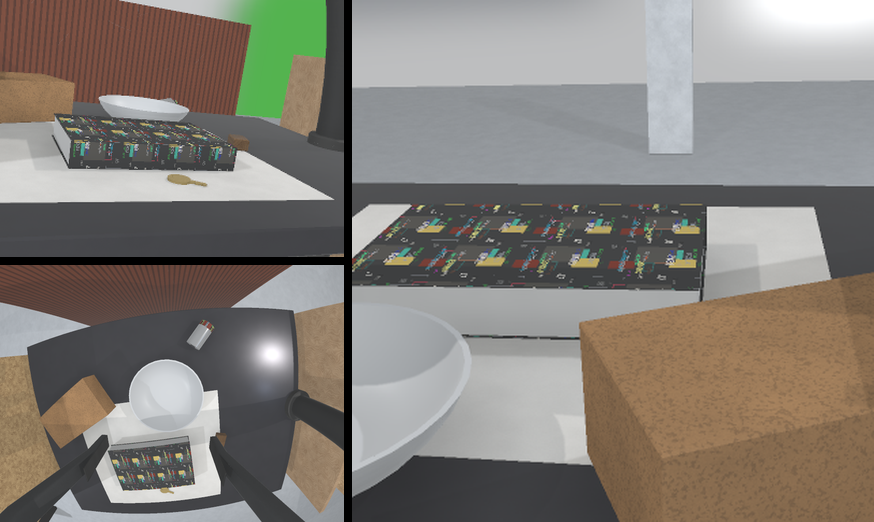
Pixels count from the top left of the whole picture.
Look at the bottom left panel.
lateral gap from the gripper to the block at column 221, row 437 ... Right by 13.5 centimeters
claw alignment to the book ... Left by 3.7 centimeters / down by 21.4 centimeters
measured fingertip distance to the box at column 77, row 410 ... 30.6 centimeters
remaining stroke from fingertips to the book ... 25.2 centimeters
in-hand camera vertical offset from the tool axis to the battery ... Up by 9.6 centimeters
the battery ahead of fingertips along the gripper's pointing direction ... 26.0 centimeters
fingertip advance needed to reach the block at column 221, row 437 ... 26.9 centimeters
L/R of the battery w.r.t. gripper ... Right
